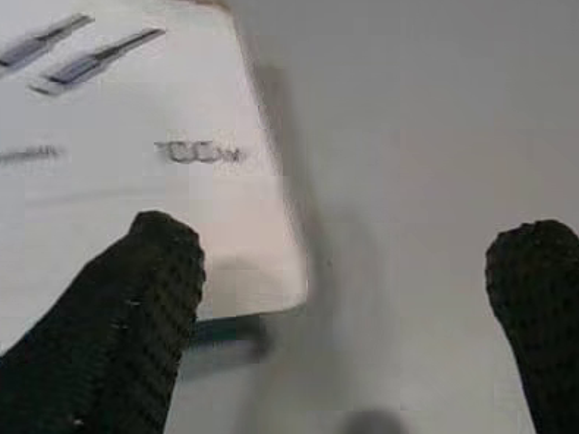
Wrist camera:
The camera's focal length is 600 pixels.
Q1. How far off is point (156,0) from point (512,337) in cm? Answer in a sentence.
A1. As the crow flies, point (512,337) to point (156,0) is 15.0 centimeters.

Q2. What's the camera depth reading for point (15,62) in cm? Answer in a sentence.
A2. Point (15,62) has a depth from the camera of 16.3 centimeters.

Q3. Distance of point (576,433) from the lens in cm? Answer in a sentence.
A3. The scene depth at point (576,433) is 7.7 centimeters.

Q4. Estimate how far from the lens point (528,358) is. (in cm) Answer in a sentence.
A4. The scene depth at point (528,358) is 9.1 centimeters.

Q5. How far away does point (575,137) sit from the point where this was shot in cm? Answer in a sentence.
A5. The estimated depth of point (575,137) from the camera is 19.2 centimeters.

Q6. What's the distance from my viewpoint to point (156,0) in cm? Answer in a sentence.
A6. From the lens, point (156,0) is about 18.8 centimeters away.

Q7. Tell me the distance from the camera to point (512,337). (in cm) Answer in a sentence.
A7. The depth of point (512,337) is 9.8 centimeters.

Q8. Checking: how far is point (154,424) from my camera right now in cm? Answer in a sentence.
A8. The photo places point (154,424) at a depth of 7.9 centimeters.

